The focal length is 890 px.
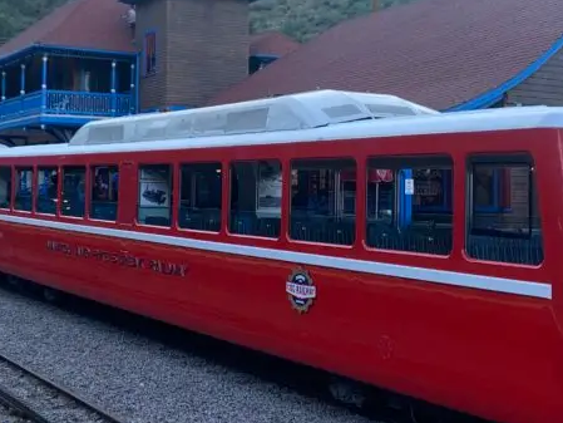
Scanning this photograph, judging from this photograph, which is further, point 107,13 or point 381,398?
point 107,13

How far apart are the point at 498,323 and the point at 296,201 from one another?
258cm

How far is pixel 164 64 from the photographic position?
27.9 m

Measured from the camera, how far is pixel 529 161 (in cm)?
630

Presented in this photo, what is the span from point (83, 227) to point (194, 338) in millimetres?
2292

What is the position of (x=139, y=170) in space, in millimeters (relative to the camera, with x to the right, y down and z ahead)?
(-1771, -517, 10993)

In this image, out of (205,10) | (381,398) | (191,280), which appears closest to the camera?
(381,398)

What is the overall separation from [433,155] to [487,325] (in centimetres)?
136

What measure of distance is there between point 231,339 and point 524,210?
4.02 meters

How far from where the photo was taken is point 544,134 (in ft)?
20.2

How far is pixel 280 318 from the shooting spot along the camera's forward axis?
8577mm

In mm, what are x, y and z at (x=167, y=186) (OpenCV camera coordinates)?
(-1355, -299, 10472)

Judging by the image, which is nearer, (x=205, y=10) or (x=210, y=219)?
(x=210, y=219)

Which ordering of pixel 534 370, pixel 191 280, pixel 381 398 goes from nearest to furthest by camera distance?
pixel 534 370
pixel 381 398
pixel 191 280

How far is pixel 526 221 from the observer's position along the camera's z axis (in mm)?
6309

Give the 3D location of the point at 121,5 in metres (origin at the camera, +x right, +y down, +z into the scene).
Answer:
(-5.97, -7.66, 32.31)

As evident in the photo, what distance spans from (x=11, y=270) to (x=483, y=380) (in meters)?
10.6

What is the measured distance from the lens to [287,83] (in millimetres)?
23059

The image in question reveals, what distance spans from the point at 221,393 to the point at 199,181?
2340 millimetres

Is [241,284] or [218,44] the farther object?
[218,44]

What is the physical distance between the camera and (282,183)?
8593 mm

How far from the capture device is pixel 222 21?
28749mm

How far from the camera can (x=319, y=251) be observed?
8050mm
